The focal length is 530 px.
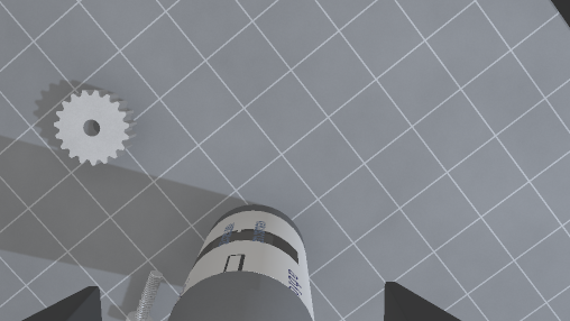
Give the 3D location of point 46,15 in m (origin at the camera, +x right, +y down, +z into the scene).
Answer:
(-0.131, -0.080, 0.290)

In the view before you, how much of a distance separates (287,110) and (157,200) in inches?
3.60

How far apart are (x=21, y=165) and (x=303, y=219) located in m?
0.165

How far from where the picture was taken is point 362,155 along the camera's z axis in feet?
0.993

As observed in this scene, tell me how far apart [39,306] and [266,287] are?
0.194 meters

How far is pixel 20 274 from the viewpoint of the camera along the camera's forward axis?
1.026 feet

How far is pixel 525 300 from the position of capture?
1.038 feet

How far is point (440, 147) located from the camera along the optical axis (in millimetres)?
302

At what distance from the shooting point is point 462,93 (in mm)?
298

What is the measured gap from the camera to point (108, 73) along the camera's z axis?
295 mm

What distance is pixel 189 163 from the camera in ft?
0.994

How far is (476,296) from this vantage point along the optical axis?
12.44 inches

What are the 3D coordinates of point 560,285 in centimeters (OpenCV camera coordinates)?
(16.3, 7.4, 31.5)
